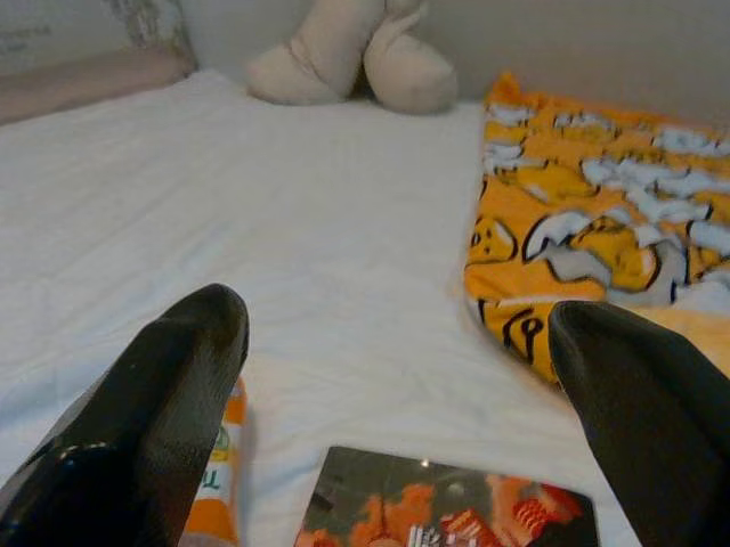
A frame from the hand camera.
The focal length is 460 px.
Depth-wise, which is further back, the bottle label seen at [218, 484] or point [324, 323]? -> point [324, 323]
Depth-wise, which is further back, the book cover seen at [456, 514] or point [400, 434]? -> point [400, 434]
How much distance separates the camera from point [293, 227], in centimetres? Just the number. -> 52.0
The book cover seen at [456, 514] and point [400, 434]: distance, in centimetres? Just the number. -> 6.6
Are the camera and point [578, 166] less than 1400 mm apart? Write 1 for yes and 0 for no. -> 1
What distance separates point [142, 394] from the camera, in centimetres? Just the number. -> 6.2
